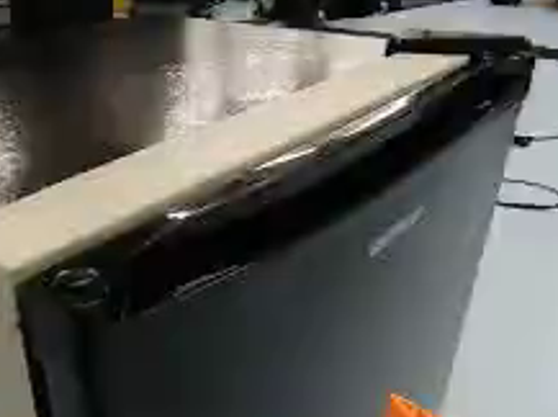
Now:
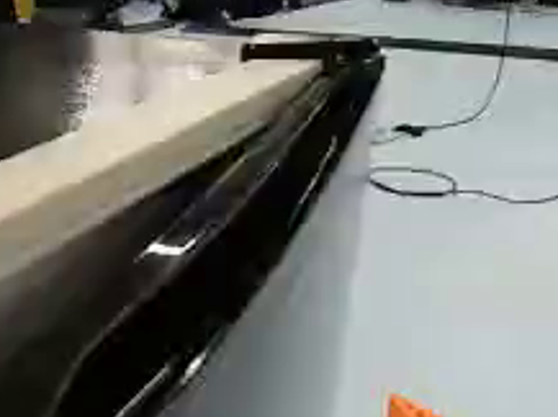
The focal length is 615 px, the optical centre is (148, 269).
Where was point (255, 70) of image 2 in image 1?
[398, 64]
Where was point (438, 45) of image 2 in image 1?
[552, 52]
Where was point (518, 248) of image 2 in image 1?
out of view
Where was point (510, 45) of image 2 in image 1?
out of view
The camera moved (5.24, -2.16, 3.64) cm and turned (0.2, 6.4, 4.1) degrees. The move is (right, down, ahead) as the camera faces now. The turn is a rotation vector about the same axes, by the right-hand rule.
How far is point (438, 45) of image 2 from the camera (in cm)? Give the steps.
In image 1: (552, 52)
Lens distortion: small
With the camera's turn undone = (552, 52) rotated by (-0.2, -6.4, -4.1) degrees = (445, 43)
Shift in x = 445 − 438 = 7 px, too small to triangulate
Depth ≈ 421.5 cm
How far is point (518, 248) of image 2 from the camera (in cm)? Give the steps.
In image 1: out of view, so can't triangulate
Depth ≈ 181.4 cm
